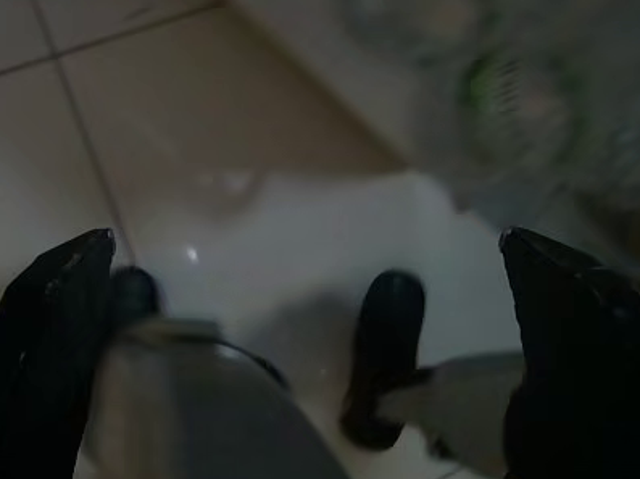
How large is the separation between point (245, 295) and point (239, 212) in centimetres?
8.2

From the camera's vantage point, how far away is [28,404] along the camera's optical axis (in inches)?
3.01

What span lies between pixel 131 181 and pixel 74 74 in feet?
0.375

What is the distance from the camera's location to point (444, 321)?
717 millimetres

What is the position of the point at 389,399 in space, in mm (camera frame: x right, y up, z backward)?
(62, -144, -616)

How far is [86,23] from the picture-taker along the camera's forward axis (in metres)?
0.594

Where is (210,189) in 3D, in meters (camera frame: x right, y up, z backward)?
(-0.107, 0.049, -0.630)

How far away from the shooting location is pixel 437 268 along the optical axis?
71.2cm

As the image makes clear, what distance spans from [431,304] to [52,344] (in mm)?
649

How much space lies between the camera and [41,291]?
0.086 meters

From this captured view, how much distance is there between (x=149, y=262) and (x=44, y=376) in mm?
549

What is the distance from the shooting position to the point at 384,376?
0.643 m

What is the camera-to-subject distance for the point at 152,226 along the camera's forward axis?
61.5 centimetres

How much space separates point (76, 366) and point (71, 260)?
0.052 ft

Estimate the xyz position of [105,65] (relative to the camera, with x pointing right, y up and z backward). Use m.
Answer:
(-0.205, 0.167, -0.603)

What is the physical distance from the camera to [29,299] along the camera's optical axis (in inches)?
3.34

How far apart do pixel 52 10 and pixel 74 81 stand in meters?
0.069

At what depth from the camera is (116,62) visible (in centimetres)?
60.6
